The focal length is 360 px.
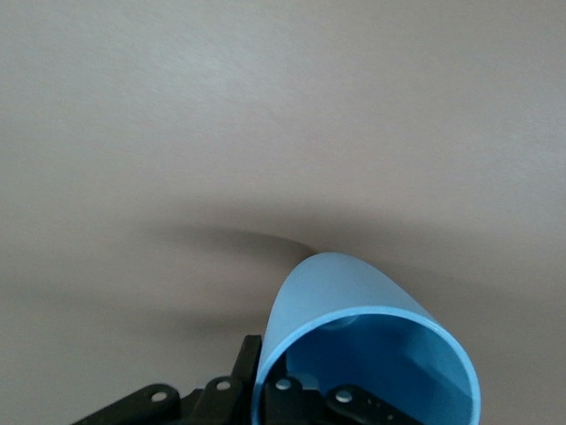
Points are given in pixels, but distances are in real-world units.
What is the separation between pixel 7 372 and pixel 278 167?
0.775ft

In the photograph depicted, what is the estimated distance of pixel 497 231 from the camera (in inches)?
9.66

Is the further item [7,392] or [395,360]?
[7,392]

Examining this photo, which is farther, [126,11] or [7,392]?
[7,392]

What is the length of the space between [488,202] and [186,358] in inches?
9.23

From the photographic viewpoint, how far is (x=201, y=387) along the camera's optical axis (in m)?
0.260

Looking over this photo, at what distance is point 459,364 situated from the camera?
0.423 feet

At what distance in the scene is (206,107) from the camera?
0.714 feet

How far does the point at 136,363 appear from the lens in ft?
0.832

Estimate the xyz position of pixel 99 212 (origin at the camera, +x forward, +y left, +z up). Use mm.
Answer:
(229, 116, 0)

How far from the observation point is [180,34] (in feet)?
0.682

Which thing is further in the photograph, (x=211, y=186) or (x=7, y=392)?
(x=7, y=392)

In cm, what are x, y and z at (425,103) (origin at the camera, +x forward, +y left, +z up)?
(22.3, -8.8, 6.7)

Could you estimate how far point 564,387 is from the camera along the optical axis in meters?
0.279

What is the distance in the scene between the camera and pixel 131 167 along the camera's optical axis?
0.223 meters

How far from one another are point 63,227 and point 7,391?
0.429 ft

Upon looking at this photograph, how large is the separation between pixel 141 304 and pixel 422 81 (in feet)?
0.756
